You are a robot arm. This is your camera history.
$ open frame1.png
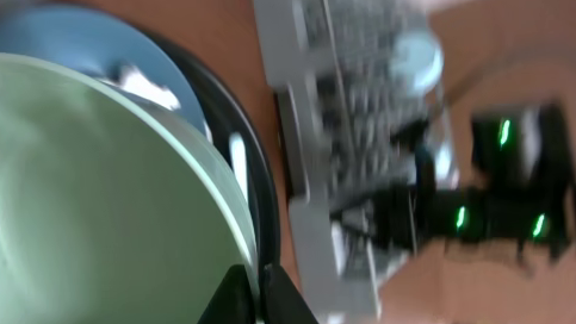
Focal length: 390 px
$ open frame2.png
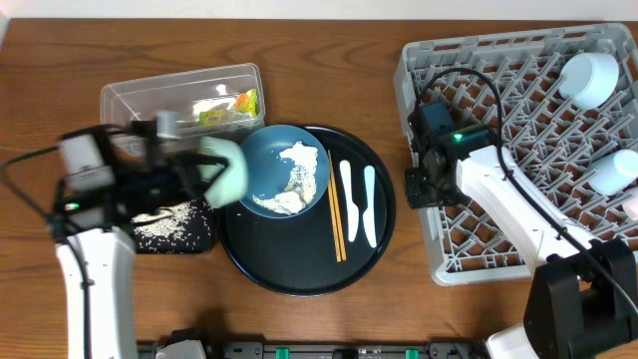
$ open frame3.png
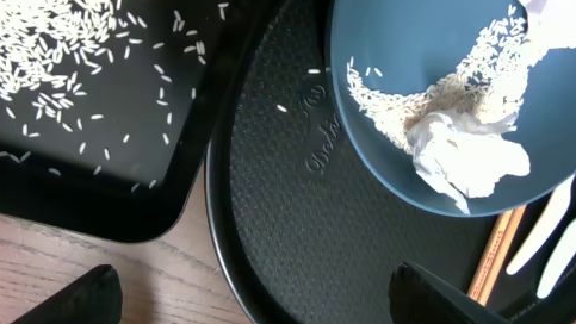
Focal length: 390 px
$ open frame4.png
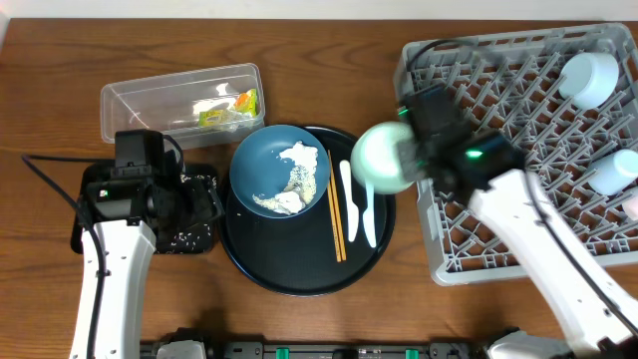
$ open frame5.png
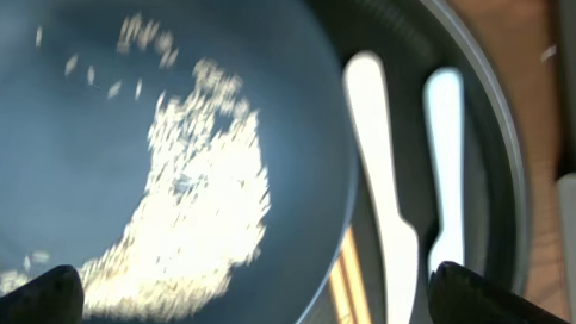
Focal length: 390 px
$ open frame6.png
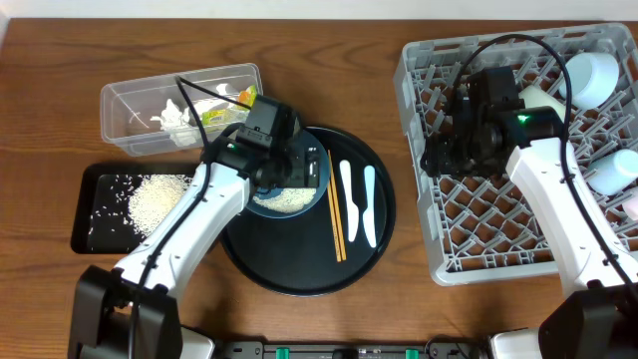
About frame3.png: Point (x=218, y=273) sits 10.0 inches from the camera.
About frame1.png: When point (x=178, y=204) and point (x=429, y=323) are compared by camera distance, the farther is point (x=429, y=323).
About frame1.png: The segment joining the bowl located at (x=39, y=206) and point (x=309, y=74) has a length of 14.6 inches.
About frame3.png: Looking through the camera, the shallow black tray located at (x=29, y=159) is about 7.8 inches away.
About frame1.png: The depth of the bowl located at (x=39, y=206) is 5.0 inches.
